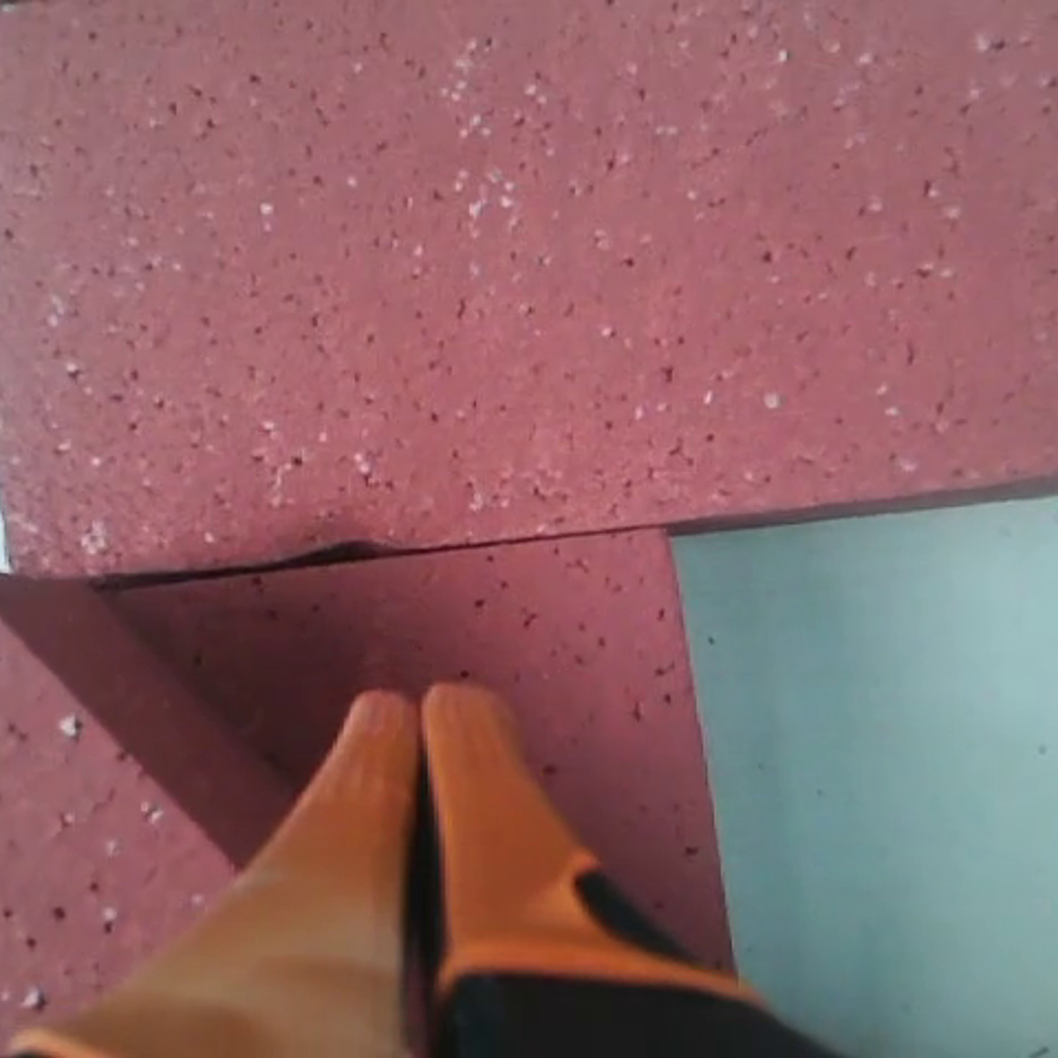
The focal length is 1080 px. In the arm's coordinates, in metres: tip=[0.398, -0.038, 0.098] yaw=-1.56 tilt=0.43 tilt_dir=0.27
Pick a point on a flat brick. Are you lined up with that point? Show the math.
Flat brick: pixel (479, 629)
Where the gripper would land: (465, 688)
Error right in the picture ~ 0.002 m
Error up in the picture ~ 0.010 m
Picture right, in the arm's axes = (cos(yaw), sin(yaw)) = (cos(-1.56), sin(-1.56)) = (0.011, -1.000)
Picture up, in the arm's axes = (-sin(yaw), cos(yaw)) = (1.000, 0.011)
Move = error right * picture right + error up * picture up = 0.002 * (0.011, -1.000) + 0.010 * (1.000, 0.011) = (0.010, -0.002) m
Target = tip + move = (0.398, -0.038) + (0.010, -0.002) = (0.408, -0.040) m
Distance to move = sqrt(0.010**2 + (-0.002)**2) = 0.010 m
Lined up (within 0.02 m)? 0.010 < 0.02, so yes
